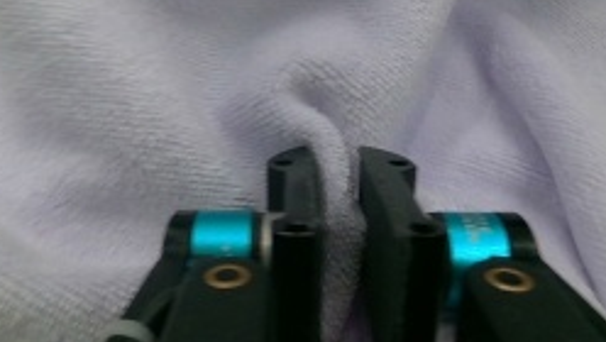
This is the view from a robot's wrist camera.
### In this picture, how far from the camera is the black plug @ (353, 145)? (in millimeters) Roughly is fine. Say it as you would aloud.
No black plug in this image

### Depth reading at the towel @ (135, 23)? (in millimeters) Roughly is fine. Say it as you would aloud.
One hundred twenty-five millimetres

